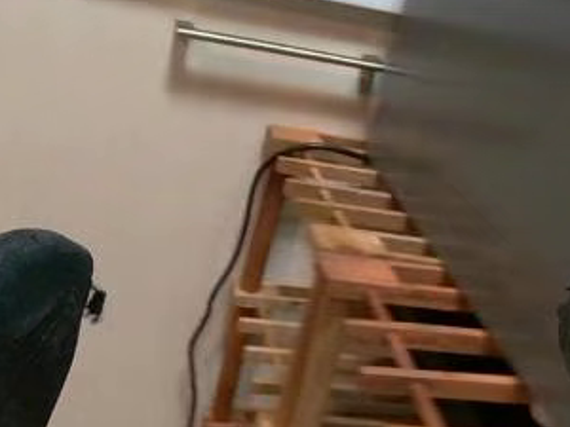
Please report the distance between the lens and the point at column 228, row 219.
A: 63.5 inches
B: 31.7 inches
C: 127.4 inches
B: 31.7 inches

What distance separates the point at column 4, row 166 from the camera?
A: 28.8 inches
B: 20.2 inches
A: 28.8 inches

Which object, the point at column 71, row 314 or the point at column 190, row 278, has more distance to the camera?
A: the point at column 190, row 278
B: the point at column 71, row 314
A: the point at column 190, row 278

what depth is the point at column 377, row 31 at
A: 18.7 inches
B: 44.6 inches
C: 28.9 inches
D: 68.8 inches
C: 28.9 inches

